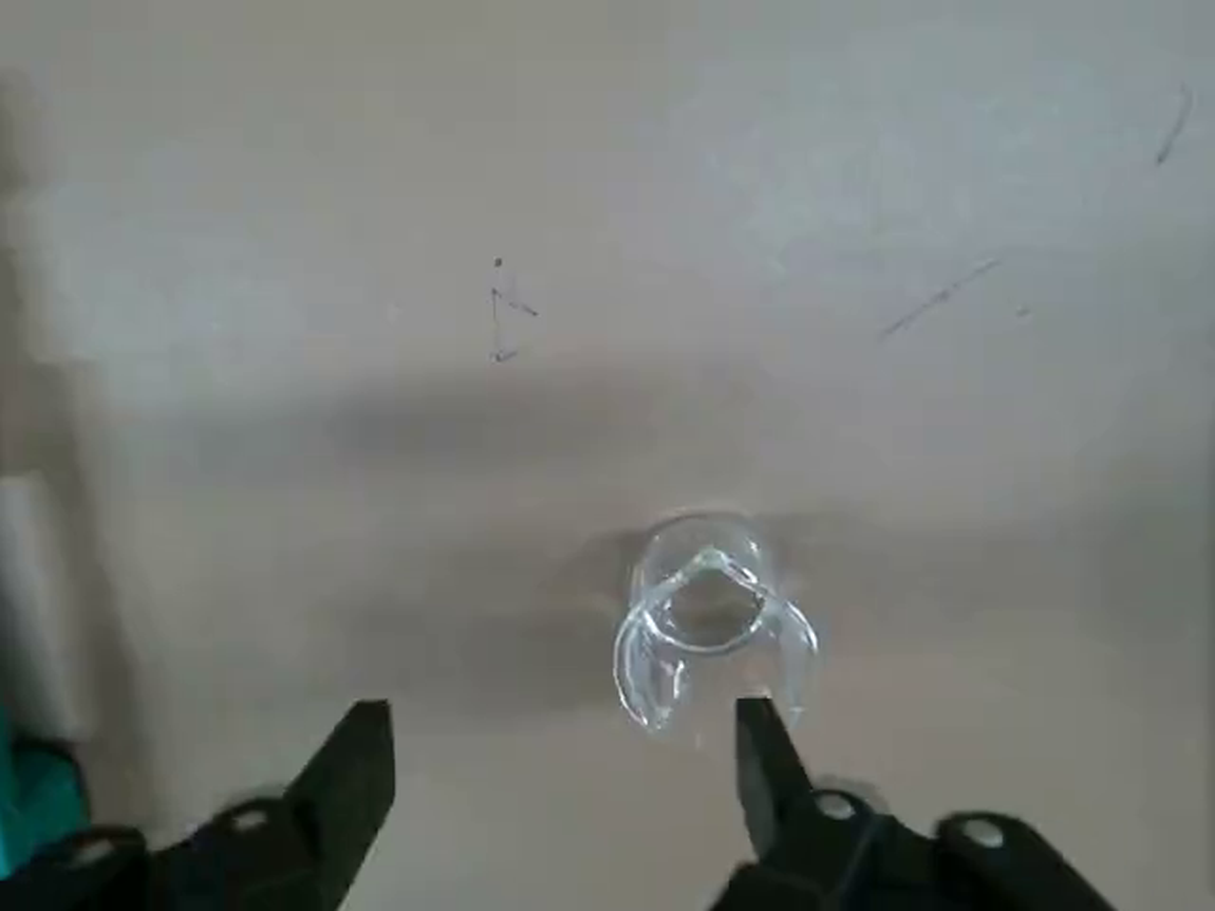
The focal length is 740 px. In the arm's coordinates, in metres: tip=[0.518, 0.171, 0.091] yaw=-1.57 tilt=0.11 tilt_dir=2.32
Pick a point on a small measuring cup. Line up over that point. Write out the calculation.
Small measuring cup: pixel (710, 625)
Spot straight below the gripper: (605, 577)
Offset right in the picture ≈ 0.034 m
Offset up in the picture ≈ -0.016 m
Picture right, in the arm's axes = (cos(yaw), sin(yaw)) = (cos(-1.57), sin(-1.57)) = (0.001, -1.000)
Picture up, in the arm's axes = (-sin(yaw), cos(yaw)) = (1.000, 0.001)
Move = offset right · picture right + offset up · picture up = 0.034 · (0.001, -1.000) + (-0.016) · (1.000, 0.001) = (-0.016, -0.034) m
New position = tip + move = (0.518, 0.171) + (-0.016, -0.034) = (0.502, 0.137) m
Length of the move = √((-0.016)² + (-0.034)²) = 0.038 m
Already lined up (within 0.02 m)? 0.038 ≥ 0.02, so no
